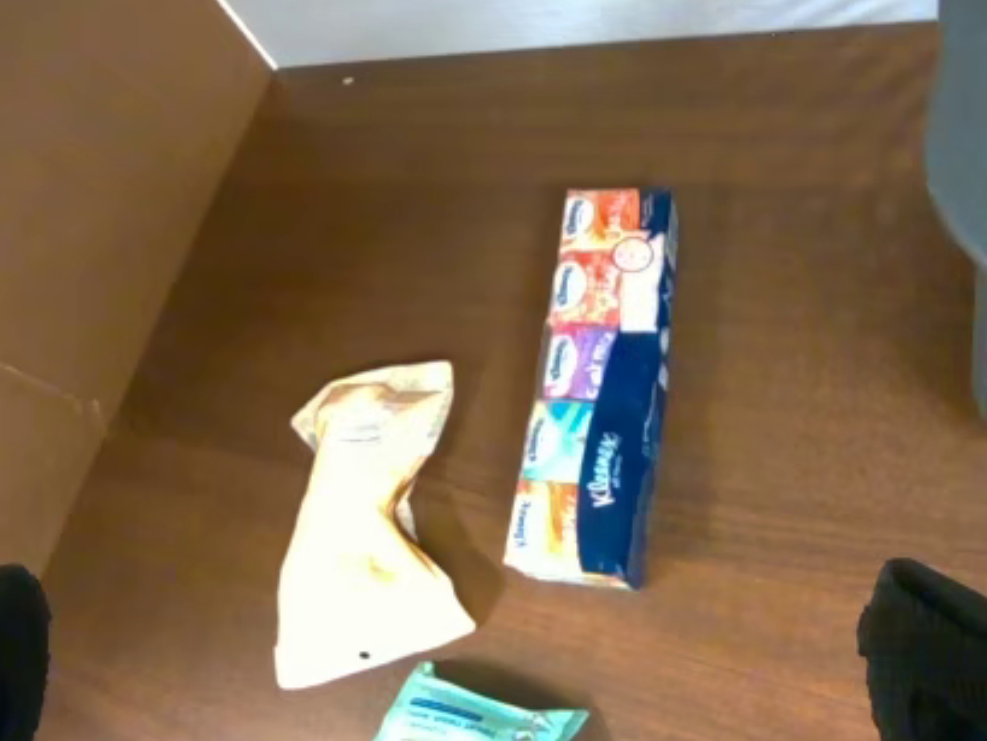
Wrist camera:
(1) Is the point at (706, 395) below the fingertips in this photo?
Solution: no
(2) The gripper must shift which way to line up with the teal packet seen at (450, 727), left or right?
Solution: left
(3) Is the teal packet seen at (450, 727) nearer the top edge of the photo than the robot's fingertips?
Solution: no
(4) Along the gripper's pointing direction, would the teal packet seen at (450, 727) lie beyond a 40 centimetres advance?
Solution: no
